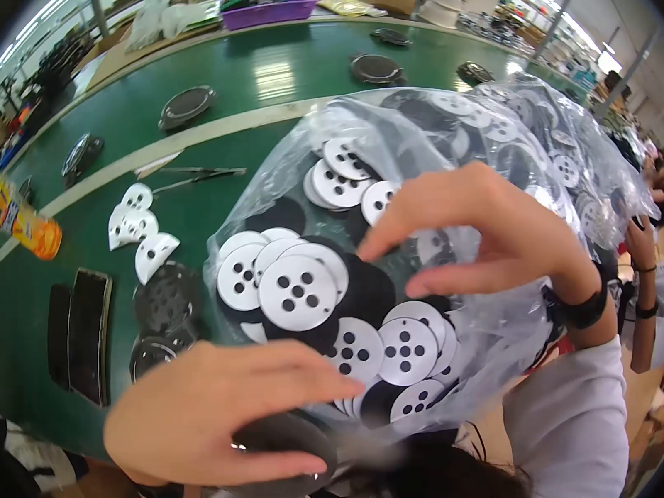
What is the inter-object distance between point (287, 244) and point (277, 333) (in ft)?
0.256

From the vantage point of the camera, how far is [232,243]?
24.3cm

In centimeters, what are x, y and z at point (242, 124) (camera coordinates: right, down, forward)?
(-12.4, -17.1, 30.9)

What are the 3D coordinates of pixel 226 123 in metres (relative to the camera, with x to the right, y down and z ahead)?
(-0.149, -0.175, 0.306)

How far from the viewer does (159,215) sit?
0.836 ft

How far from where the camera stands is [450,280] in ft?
0.423

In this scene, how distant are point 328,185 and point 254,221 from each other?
86mm

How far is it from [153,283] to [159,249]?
0.129 feet

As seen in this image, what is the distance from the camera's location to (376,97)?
28.5 cm

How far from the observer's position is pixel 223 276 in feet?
0.731

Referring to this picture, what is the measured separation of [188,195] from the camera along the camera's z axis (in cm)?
26.4

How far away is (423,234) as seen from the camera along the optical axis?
25.6cm

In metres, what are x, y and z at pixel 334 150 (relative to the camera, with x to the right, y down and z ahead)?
(0.003, -0.108, 0.267)

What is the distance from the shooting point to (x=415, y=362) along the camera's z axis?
205 mm

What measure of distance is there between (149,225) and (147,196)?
1.71 inches

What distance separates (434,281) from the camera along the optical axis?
0.436 feet
